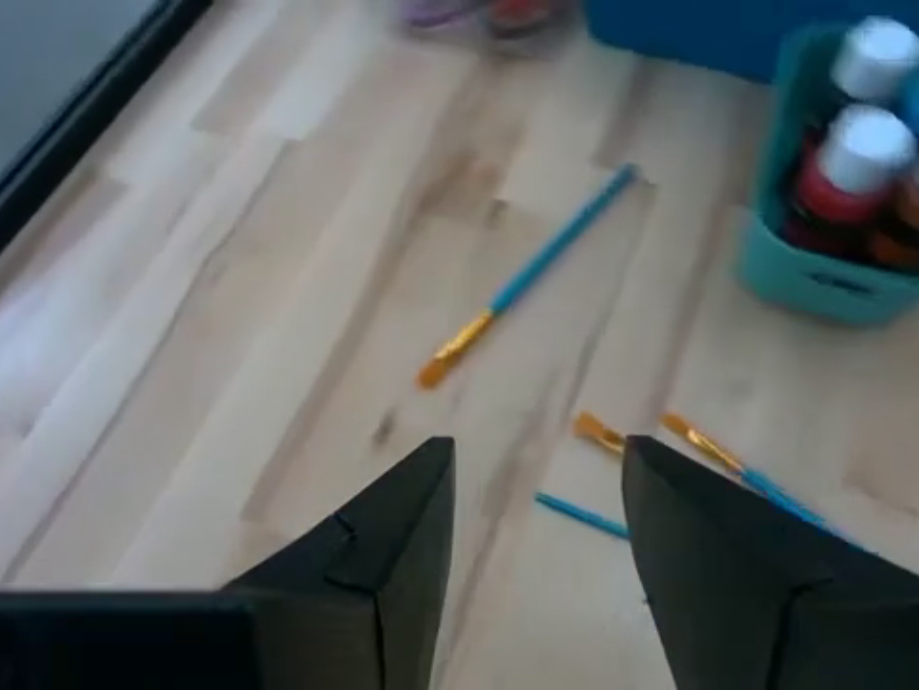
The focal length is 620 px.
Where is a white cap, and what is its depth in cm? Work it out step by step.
Location: (883, 46)
Opposite edges: (846, 37), (901, 79)
Size in the image = sqrt((901 - 846)^2 + (79 - 37)^2) = 69 px
Real size ≈ 3.0 cm
Distance = focal length * real size / size in the image = 620 * 3.0 / 69 = 27.0 cm
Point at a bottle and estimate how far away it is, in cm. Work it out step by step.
Location: (849, 173)
Opposite edges: (811, 249), (883, 112)
Size in the image = sqrt((883 - 811)^2 + (249 - 112)^2) = 155 px
Real size ≈ 6.5 cm
Distance = focal length * real size / size in the image = 620 * 6.5 / 155 = 26.0 cm
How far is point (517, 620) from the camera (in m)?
0.276
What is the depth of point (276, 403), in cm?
32.7
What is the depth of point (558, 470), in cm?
30.3
